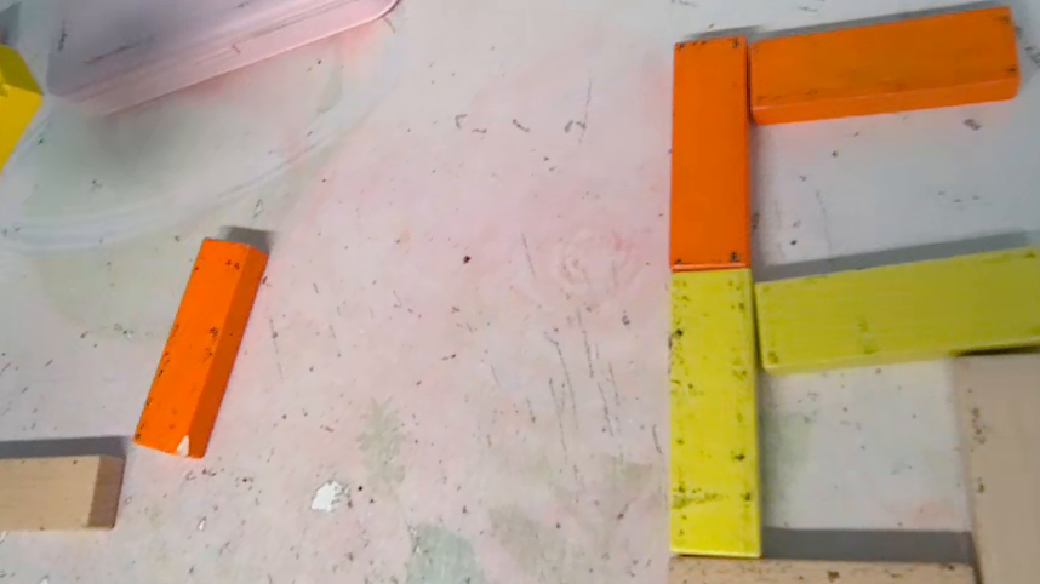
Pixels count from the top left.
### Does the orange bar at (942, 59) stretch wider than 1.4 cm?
yep

